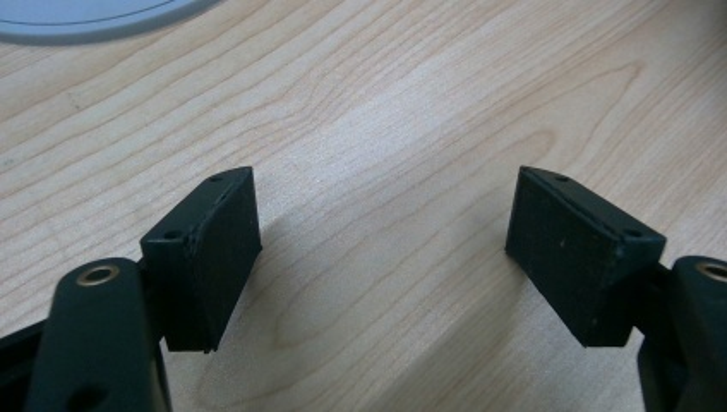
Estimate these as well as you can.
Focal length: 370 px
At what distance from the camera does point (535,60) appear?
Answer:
around 14.1cm
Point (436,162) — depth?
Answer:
around 12.4cm
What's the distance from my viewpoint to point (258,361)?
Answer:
around 9.9cm
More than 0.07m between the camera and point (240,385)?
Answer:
yes
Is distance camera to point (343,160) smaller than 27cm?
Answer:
yes
